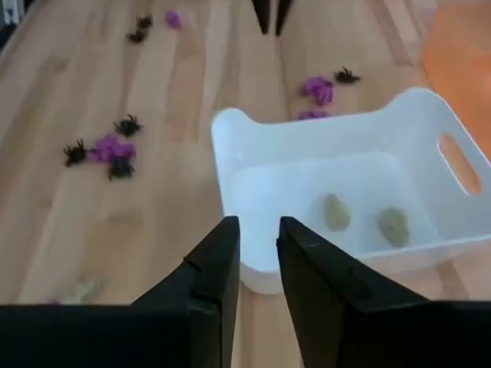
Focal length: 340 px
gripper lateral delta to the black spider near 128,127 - Left by 12.5 centimeters
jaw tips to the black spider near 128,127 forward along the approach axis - 26.6 centimeters
